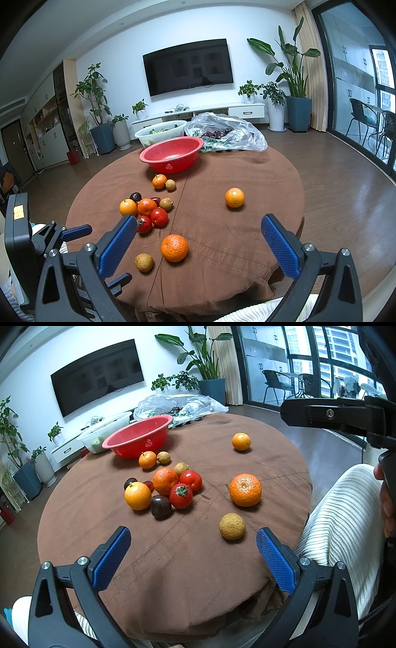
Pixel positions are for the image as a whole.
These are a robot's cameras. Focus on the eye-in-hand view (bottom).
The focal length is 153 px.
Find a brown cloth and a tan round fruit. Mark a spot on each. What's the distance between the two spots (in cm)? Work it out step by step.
Brown cloth: pixel (188, 564), depth ≈ 13.9 cm
Tan round fruit: pixel (232, 525), depth ≈ 14.4 cm
Difference in the image plane ≈ 5.9 cm
Depth difference = 14.4 - 13.9 = 0.5 cm
Straight-line distance = sqrt(difference in the image plane^2 + depth difference^2) = sqrt(5.9^2 + 0.5^2) = 5.9 cm
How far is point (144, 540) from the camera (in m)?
0.170
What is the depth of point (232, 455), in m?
0.279
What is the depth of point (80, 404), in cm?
158.3
